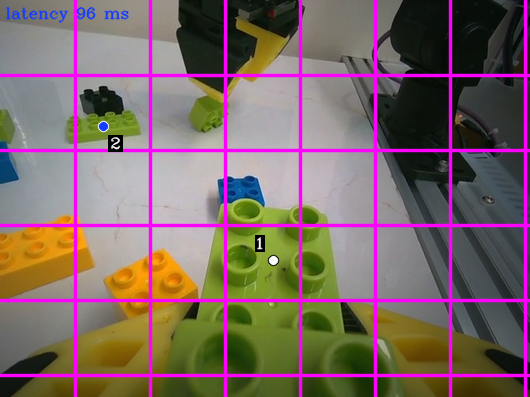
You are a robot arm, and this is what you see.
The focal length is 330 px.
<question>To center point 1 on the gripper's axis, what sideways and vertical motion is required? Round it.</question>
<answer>0.00 meters right, then 0.02 meters up</answer>
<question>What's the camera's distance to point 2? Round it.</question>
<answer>0.32 meters</answer>
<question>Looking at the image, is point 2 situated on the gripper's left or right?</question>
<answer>left</answer>
